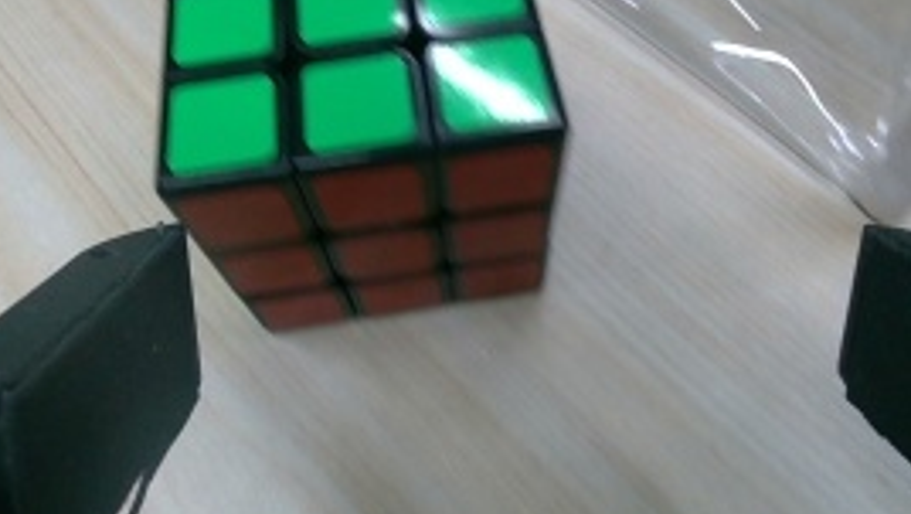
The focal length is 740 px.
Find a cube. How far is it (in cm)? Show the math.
Pixel: (362, 110)
Edge pixels: (162, 132), (551, 69)
Size in the image = √((551 − 162)² + (132 − 69)²) = 394 px
Real size ≈ 5.5 cm
Depth = focal length × real size ÷ size in the image = 740 × 5.5 ÷ 394 = 10.3 cm
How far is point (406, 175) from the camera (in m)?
0.10
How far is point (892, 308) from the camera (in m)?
0.08
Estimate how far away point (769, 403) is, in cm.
13.5
